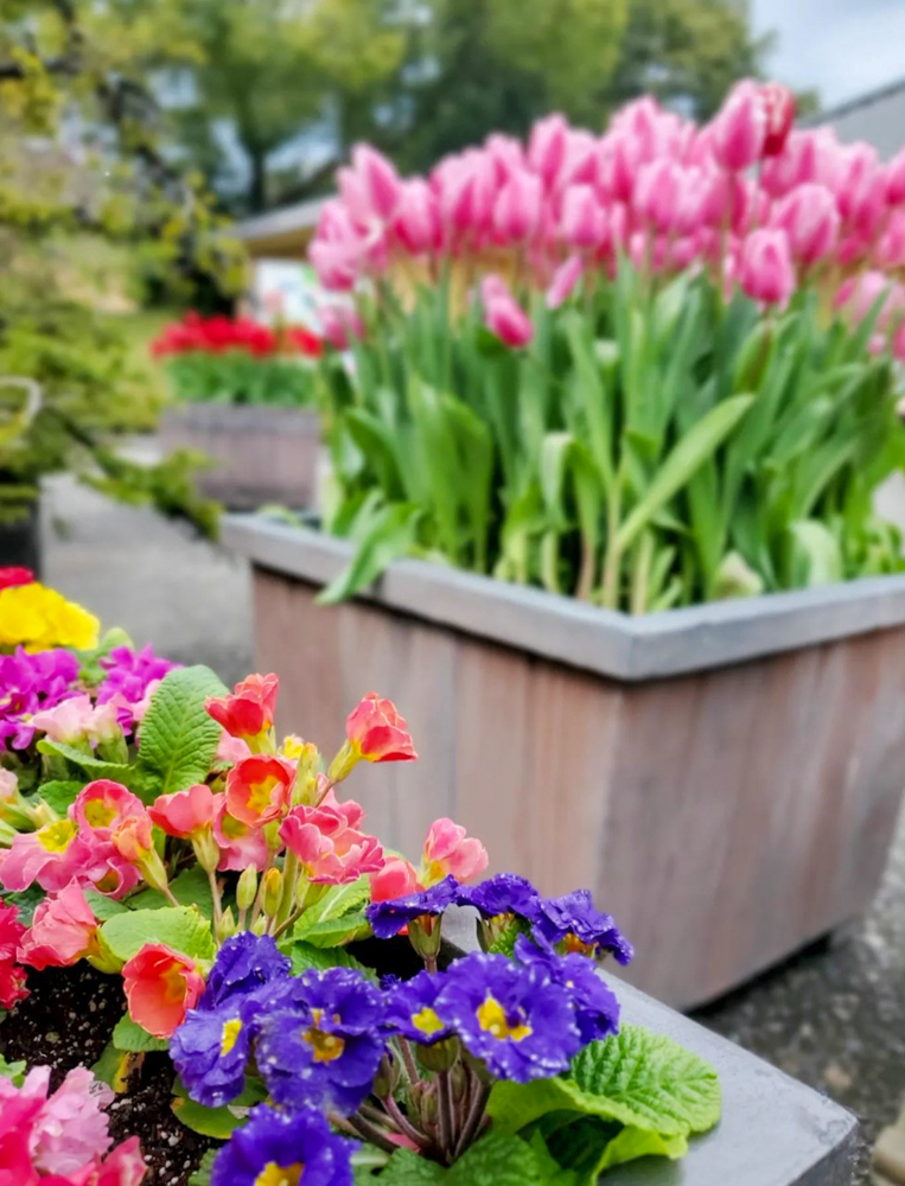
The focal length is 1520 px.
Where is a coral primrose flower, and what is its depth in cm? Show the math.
Pixel: (161, 988)
Opposite edges: (160, 1037), (161, 943)
Span in the image = √((161 - 160)² + (1037 - 943)²) = 94 px
Actual span ≈ 4.0 cm
Depth = focal length · actual span / span in the image = 1520 · 4.0 / 94 = 64.7 cm
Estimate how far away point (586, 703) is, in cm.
85.0
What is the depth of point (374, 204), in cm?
93.9
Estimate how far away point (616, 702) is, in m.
0.839
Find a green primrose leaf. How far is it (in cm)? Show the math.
Pixel: (620, 1088)
Opposite edges: (490, 1097), (718, 1081)
Span in the image = √((718 - 490)² + (1097 - 1081)²) = 229 px
Actual span ≈ 9.6 cm
Depth = focal length · actual span / span in the image = 1520 · 9.6 / 229 = 63.7 cm
